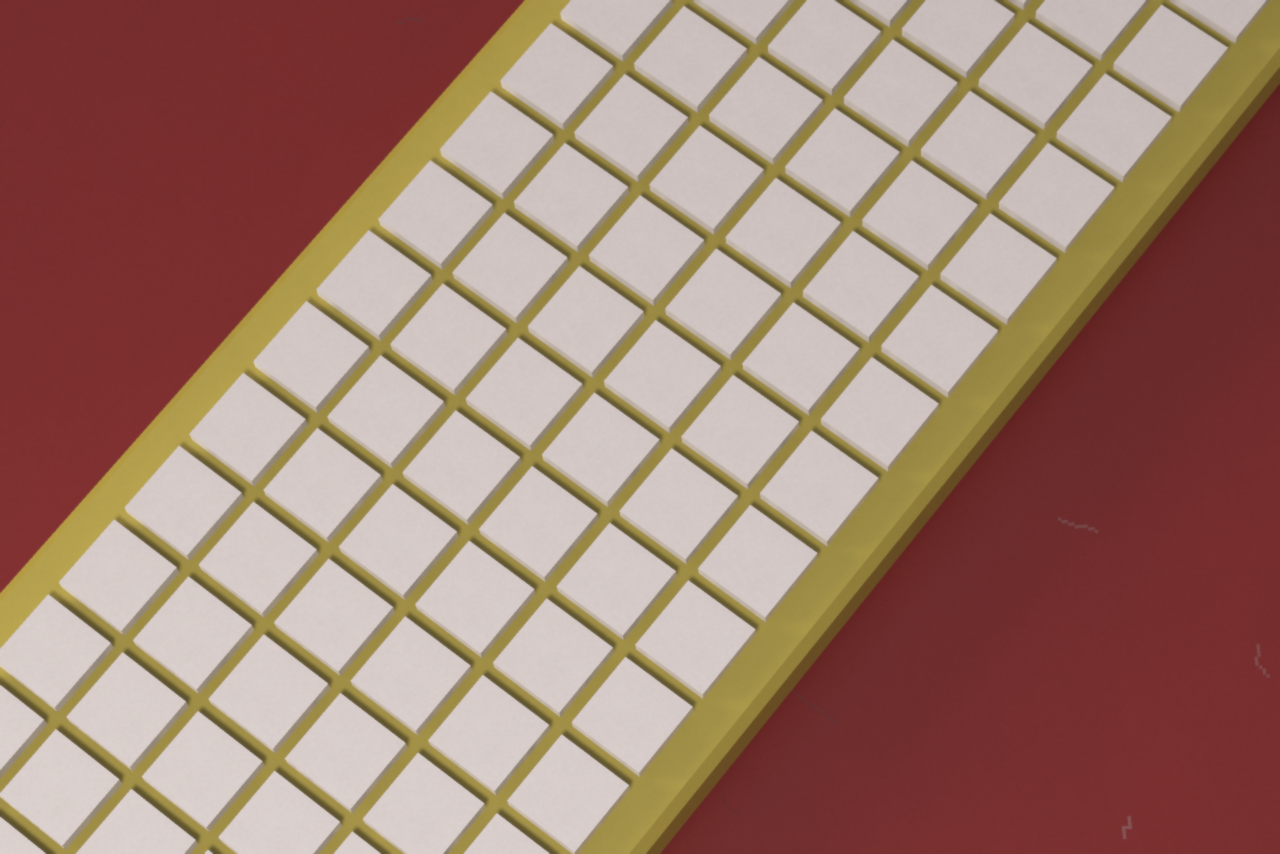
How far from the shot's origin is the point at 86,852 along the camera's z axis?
2.204ft

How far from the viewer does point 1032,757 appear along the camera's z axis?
685 millimetres

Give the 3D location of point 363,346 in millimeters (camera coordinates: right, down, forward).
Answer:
(-54, -16, 706)

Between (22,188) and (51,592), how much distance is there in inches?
3.71

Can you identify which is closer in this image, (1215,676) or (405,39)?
(1215,676)

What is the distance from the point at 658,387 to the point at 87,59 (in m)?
0.146

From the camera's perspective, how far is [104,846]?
67.2cm

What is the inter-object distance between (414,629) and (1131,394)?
0.485ft

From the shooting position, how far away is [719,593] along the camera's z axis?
27.01 inches

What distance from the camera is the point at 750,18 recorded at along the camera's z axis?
72.7cm

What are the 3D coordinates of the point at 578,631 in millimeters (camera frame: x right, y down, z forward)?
(-12, 38, 682)

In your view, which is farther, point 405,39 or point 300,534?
point 405,39

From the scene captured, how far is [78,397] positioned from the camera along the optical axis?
0.724 m

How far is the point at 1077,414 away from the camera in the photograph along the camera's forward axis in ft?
2.330

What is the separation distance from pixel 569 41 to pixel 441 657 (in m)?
0.131

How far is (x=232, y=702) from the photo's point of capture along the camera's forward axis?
0.681 m

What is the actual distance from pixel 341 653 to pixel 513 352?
68mm

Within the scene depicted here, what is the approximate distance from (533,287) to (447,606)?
0.067 meters

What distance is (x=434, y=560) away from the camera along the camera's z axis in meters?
0.690

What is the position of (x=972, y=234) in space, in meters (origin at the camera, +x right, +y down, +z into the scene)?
(0.065, -0.038, 0.710)
